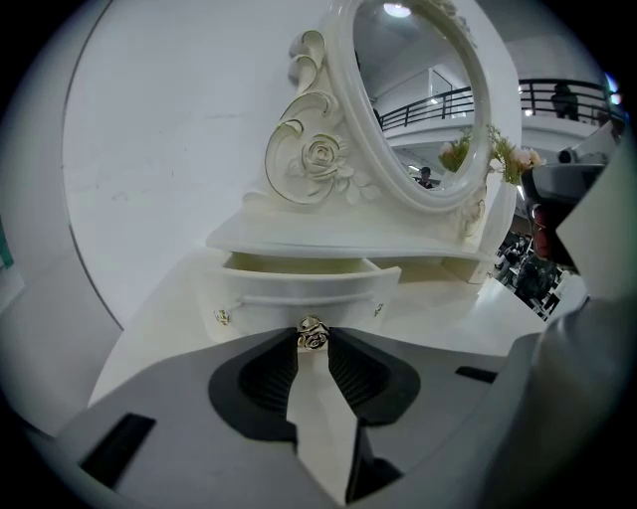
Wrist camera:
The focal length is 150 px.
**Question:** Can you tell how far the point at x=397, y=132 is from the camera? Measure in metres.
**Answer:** 2.591 metres

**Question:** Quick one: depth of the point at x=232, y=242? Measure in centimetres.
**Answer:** 13.2 centimetres

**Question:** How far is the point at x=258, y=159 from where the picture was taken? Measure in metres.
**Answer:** 0.208 metres

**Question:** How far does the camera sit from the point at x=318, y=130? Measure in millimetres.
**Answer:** 195 millimetres

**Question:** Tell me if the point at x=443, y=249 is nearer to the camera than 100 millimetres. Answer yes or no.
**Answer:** no

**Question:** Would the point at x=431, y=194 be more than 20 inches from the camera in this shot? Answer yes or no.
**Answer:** no

